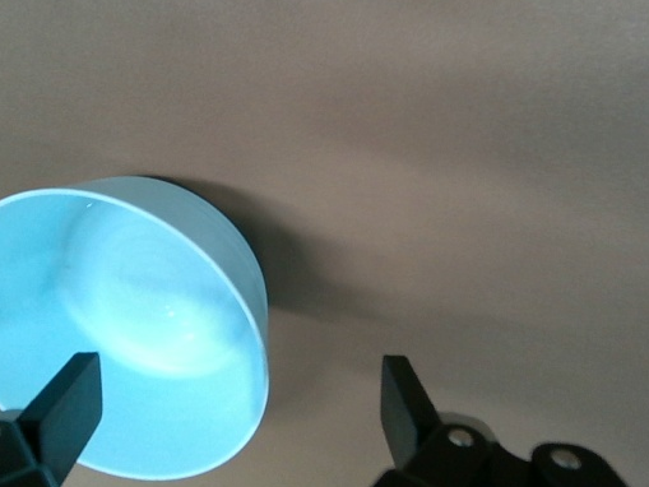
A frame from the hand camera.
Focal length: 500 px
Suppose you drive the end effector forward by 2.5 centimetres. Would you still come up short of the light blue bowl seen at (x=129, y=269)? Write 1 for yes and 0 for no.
1
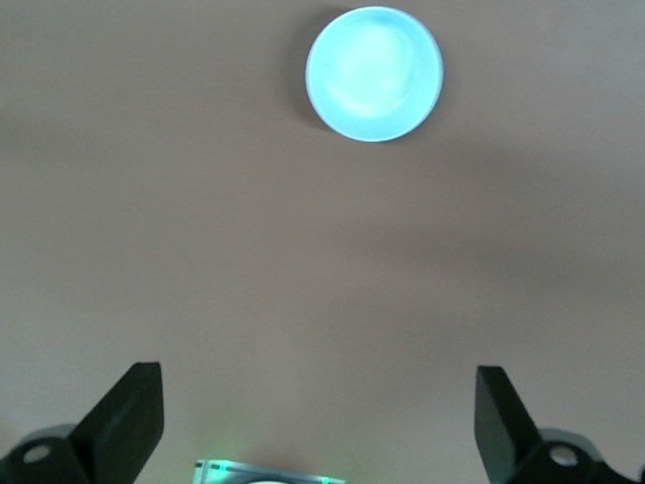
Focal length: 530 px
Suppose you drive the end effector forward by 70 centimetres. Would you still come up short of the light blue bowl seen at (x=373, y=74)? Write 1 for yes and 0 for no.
0
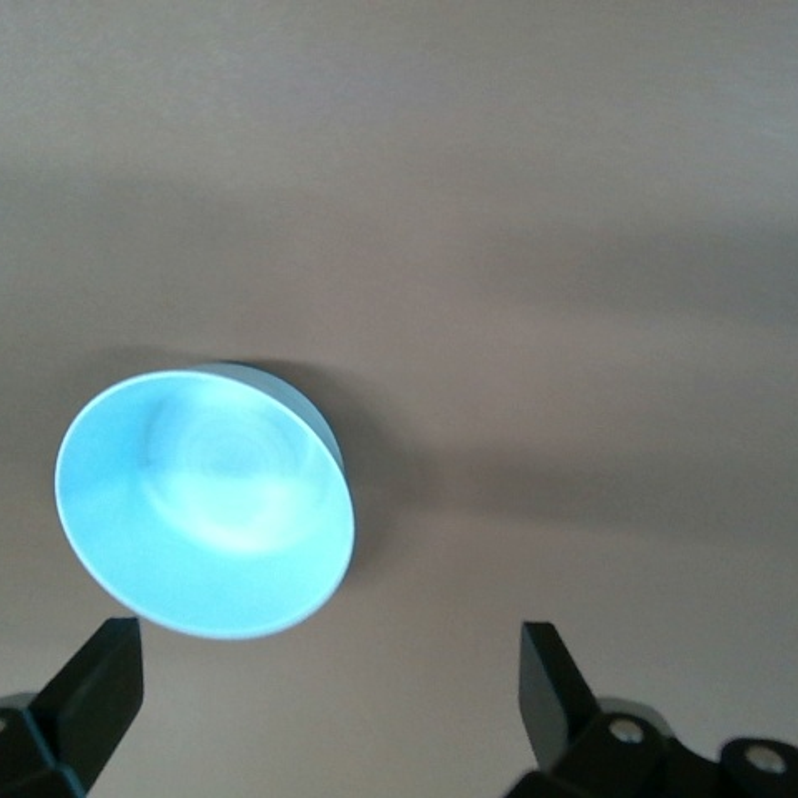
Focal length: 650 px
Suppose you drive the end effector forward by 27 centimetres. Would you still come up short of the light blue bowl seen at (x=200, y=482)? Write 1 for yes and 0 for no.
0
